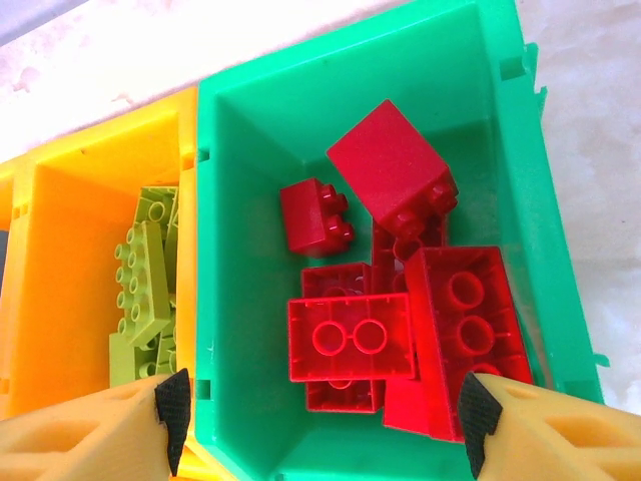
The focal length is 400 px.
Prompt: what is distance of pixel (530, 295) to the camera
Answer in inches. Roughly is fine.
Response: 4 inches

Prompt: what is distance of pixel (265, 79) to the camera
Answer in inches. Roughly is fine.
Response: 6 inches

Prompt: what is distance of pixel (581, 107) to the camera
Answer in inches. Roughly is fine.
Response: 7 inches

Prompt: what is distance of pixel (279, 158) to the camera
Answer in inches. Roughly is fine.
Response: 8 inches

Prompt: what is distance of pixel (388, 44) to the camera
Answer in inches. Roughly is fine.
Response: 5 inches

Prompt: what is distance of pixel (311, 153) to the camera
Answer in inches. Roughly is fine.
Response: 8 inches

